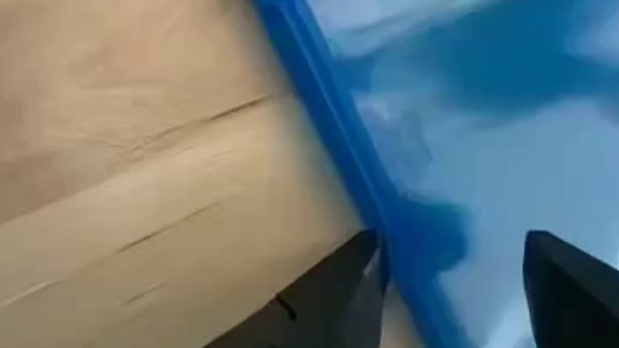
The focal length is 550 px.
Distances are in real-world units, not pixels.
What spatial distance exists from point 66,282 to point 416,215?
0.064 metres

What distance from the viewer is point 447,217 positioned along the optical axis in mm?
119

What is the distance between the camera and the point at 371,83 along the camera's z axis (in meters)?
0.105

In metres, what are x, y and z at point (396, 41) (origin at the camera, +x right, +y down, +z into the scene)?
(0.017, -0.026, 0.107)

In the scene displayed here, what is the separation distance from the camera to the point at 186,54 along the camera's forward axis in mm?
91

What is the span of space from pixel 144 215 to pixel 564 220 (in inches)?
4.12

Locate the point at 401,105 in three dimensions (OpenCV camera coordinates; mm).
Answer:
(19, -14, 109)

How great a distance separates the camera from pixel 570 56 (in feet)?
0.430

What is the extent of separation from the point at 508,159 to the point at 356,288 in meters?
0.065

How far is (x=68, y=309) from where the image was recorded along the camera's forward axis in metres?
0.091

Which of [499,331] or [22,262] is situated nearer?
[22,262]

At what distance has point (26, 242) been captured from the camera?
8.7cm

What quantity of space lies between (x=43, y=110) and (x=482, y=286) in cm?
9.6

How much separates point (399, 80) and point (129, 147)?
2.01 inches

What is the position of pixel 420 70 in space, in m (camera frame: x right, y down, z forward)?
(0.023, -0.021, 0.110)

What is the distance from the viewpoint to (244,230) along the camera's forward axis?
0.100 meters

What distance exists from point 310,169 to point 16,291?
0.048 meters

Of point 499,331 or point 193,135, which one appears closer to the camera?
point 193,135

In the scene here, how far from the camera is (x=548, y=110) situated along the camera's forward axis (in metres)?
0.129

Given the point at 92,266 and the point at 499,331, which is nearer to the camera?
the point at 92,266

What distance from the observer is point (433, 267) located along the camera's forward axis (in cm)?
11.9
